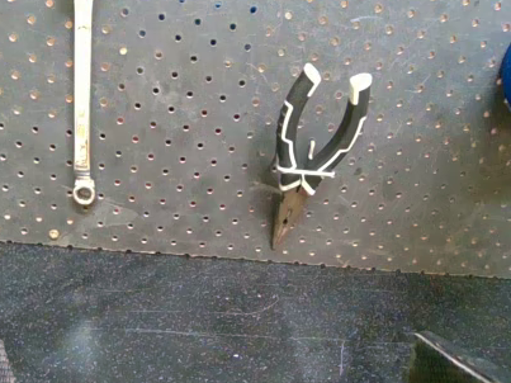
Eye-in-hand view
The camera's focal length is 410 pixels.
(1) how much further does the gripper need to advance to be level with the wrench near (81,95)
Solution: ~9.3 inches.
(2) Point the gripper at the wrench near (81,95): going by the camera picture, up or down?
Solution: Up.
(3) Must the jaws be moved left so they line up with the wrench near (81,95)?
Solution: Yes.
